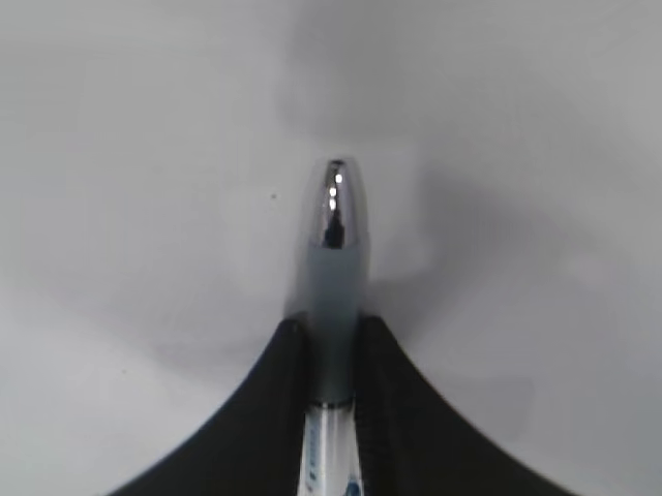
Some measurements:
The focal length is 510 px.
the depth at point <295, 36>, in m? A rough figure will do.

0.09 m

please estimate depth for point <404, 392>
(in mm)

85 mm

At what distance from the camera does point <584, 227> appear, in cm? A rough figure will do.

10 cm

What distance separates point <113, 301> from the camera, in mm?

112 mm

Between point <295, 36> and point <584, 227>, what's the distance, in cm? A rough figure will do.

6 cm

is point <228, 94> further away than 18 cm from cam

no

